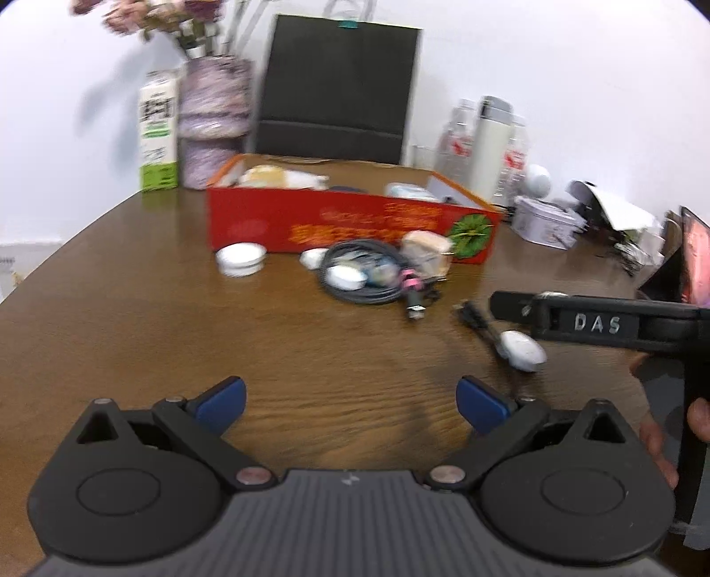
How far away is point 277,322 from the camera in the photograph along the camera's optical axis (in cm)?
23.9

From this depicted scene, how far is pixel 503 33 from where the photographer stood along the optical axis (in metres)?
0.479

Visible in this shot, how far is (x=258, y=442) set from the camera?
15.2 centimetres

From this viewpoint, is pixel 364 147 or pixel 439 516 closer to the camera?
pixel 439 516

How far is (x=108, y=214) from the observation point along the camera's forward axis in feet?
1.296

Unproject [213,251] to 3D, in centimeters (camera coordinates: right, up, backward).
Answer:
(-14.5, 4.9, -32.2)

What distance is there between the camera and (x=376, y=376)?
0.205 m

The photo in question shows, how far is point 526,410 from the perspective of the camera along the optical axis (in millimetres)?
85

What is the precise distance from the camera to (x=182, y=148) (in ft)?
1.611

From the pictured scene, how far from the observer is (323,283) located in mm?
280

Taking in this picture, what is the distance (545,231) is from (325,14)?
22.56 inches

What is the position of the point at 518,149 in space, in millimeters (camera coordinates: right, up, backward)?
(353, 315, -589)

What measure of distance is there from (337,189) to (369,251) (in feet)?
0.651

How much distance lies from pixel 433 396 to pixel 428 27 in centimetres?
66.9

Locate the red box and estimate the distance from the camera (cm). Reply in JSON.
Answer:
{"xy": [346, 227], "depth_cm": 32.5}

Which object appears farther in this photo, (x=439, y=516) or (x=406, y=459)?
(x=406, y=459)

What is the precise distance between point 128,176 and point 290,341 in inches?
25.48

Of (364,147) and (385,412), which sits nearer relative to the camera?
(385,412)
